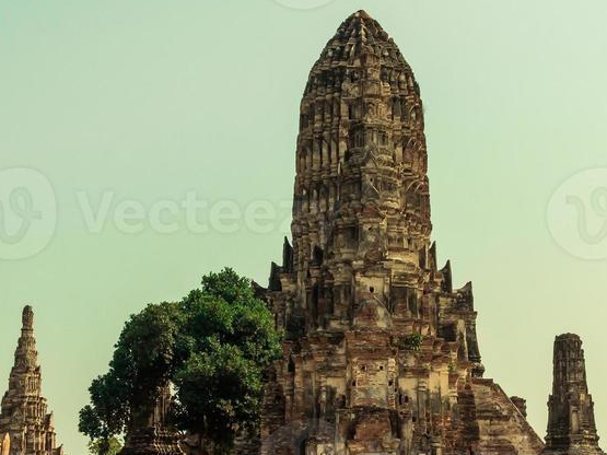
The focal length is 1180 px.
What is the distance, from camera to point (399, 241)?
3520 centimetres

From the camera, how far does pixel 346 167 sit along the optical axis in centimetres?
3628

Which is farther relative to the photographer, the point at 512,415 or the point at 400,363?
the point at 512,415

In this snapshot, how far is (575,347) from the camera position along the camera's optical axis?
39553mm

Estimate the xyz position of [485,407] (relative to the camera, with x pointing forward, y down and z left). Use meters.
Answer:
(49.67, 7.66, -7.74)

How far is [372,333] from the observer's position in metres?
31.3

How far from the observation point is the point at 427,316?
3626cm

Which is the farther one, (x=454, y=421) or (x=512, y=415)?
(x=512, y=415)

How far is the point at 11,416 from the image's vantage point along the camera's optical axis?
5411 centimetres

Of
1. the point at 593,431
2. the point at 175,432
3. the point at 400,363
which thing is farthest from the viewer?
the point at 175,432

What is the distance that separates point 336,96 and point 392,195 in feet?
57.6

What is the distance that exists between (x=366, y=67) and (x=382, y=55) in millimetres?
7727

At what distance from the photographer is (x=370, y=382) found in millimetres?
31132

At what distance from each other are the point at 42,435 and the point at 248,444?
1281 cm

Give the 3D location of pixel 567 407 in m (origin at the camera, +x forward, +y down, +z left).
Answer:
(38.67, 5.99, -8.78)

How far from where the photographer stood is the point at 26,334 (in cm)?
5749

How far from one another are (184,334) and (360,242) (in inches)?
733

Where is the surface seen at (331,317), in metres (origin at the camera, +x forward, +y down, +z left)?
(33.29, 2.55, -0.82)

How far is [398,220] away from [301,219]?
689 inches

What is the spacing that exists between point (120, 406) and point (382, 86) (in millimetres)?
21356

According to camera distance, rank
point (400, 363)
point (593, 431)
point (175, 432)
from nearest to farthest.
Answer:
point (400, 363) → point (593, 431) → point (175, 432)

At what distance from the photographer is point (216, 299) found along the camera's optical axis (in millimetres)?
51637
